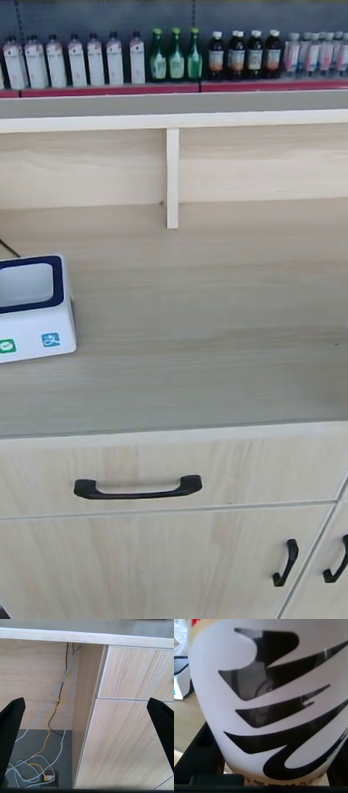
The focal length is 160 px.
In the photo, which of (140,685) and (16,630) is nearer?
(16,630)

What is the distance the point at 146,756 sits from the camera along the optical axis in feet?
1.792

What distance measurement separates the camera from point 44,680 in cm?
92.0

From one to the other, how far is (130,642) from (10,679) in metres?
0.821

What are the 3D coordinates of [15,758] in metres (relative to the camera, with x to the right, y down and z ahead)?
(-0.484, 0.361, 1.061)

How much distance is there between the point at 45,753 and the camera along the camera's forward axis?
110.3 centimetres

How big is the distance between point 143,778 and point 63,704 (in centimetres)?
61.3

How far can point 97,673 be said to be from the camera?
31.1 cm

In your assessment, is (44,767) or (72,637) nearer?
(72,637)

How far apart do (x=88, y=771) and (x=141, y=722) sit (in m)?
0.328

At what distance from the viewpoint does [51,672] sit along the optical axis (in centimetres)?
88.9

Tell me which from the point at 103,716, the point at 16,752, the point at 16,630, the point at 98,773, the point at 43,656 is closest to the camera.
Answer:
the point at 16,630

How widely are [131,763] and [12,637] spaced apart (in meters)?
0.531

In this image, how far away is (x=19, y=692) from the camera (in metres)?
0.974

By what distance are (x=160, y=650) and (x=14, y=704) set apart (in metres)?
0.254

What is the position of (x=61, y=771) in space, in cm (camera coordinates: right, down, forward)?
(-17.0, 43.1, 105.1)

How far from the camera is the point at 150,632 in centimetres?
27.0

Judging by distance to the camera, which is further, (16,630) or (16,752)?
(16,752)

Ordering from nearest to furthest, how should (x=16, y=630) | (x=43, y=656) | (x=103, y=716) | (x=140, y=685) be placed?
1. (x=16, y=630)
2. (x=140, y=685)
3. (x=103, y=716)
4. (x=43, y=656)

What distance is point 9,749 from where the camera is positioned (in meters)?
0.097

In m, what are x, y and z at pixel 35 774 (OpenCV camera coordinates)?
(-0.327, 0.443, 1.015)

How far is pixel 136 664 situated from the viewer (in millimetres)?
293

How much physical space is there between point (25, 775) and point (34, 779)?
64mm
